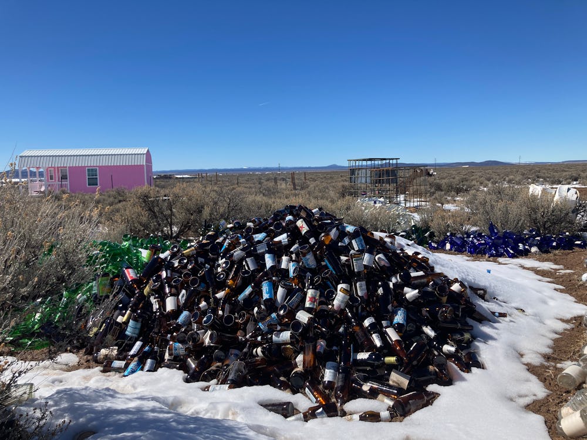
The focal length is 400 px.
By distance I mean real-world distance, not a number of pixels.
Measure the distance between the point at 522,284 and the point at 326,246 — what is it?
3882mm

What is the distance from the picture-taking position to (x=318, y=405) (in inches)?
151

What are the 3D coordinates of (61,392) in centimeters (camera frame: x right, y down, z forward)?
(-212, 158, 367)

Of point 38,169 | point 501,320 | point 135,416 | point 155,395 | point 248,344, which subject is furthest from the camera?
point 38,169

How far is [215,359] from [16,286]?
2.26 meters

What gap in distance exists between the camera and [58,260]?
358 cm

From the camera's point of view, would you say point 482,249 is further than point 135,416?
Yes

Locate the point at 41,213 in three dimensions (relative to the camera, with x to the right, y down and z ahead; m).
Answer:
(-2.38, -0.06, 3.79)

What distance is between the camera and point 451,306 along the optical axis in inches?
201

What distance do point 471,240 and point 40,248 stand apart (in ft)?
33.7

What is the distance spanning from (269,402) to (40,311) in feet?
7.21

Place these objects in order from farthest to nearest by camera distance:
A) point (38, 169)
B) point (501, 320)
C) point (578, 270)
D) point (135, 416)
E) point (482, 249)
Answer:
point (38, 169), point (482, 249), point (578, 270), point (501, 320), point (135, 416)

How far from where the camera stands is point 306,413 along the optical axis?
371 cm

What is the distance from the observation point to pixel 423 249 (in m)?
7.96

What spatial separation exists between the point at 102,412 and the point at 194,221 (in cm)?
911

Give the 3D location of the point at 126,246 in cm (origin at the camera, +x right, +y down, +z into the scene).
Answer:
(-308, 48, 739)

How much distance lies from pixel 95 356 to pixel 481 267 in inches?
287

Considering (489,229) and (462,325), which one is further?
(489,229)

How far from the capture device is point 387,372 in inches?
168

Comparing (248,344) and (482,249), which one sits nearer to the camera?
(248,344)

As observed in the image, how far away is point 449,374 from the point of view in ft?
13.8

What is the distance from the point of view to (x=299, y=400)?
3.96 meters

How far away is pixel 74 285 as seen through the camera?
3.77 meters
